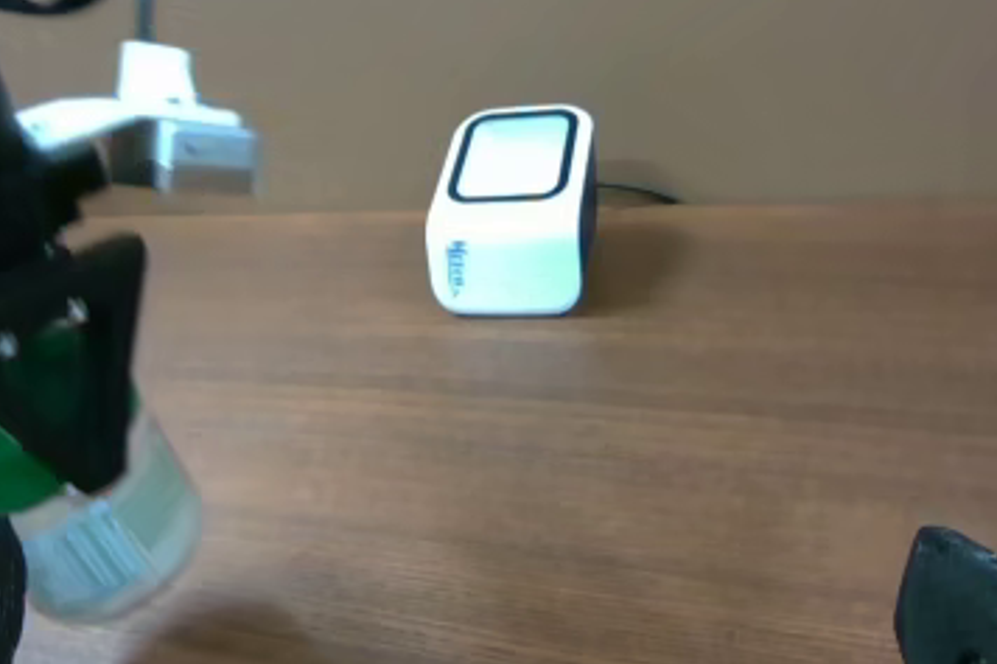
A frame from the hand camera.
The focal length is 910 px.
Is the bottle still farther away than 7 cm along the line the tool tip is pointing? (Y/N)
Y
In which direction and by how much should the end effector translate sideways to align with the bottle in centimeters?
Left: 11 cm
